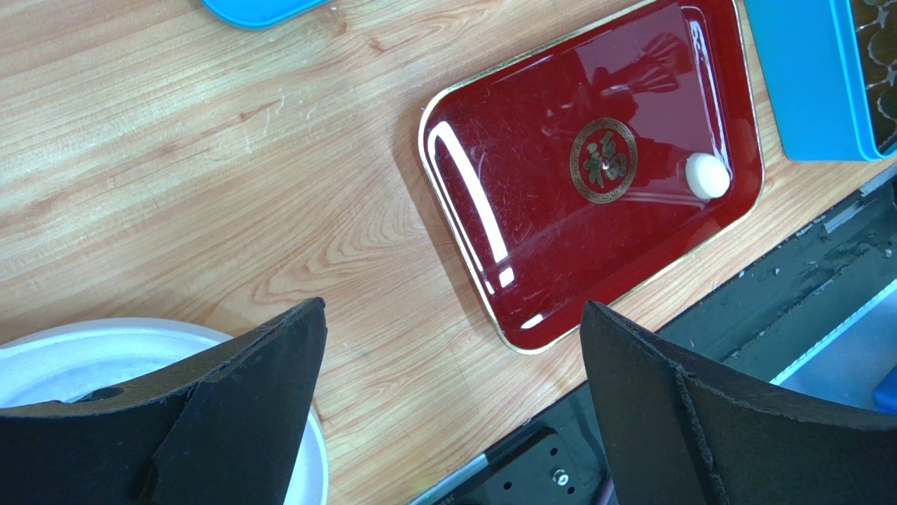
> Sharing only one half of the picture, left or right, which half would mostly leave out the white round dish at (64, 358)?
Right.
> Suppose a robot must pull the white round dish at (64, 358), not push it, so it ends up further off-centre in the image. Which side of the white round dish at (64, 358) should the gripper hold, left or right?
Left.
